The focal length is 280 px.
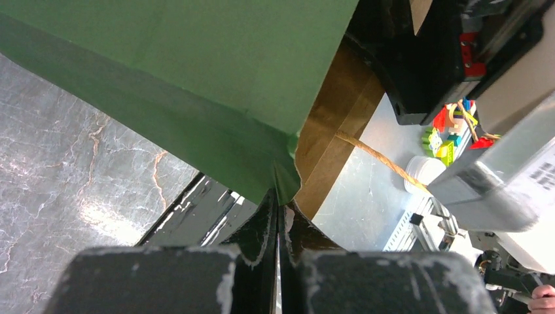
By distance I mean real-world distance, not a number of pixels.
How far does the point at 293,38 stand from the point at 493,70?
0.086m

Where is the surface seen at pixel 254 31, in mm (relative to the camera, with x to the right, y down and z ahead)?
(-10, -47, 104)

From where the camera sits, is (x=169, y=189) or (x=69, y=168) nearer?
(x=69, y=168)

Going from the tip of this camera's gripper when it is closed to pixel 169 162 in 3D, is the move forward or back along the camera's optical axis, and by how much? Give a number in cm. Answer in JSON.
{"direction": "forward", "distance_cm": 17.6}

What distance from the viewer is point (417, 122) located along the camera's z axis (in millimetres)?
164

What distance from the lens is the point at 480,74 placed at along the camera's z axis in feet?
0.391

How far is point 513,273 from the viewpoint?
2.447 feet

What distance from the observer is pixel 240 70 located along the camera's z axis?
102 millimetres

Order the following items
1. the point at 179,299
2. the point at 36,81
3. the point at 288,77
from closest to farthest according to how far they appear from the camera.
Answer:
the point at 179,299, the point at 288,77, the point at 36,81

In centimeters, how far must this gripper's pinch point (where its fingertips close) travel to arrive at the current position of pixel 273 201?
3.2

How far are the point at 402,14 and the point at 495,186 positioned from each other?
0.404 feet

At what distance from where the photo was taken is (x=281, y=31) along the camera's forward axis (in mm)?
102

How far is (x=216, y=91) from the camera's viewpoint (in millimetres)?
102

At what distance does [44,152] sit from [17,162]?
1.9cm

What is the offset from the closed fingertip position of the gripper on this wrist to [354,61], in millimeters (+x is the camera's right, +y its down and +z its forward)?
(48, -80, 31)

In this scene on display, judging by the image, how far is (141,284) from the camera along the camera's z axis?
1.22 inches

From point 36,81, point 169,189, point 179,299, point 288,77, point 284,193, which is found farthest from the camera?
point 169,189

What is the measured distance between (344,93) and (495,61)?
7.8 cm

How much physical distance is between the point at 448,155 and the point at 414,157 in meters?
0.125

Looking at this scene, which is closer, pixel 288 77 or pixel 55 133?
pixel 288 77

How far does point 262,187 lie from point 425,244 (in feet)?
2.528

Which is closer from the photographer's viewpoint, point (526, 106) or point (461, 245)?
point (526, 106)

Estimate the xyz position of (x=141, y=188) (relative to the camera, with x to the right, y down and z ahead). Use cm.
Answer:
(-15.5, 3.3, 31.0)

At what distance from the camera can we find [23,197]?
0.822ft

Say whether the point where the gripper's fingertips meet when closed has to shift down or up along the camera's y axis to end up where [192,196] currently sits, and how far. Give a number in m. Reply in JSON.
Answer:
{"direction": "down", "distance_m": 0.029}

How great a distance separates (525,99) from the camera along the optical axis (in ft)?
0.337

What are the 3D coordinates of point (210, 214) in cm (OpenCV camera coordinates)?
(-9.3, 7.3, 36.6)
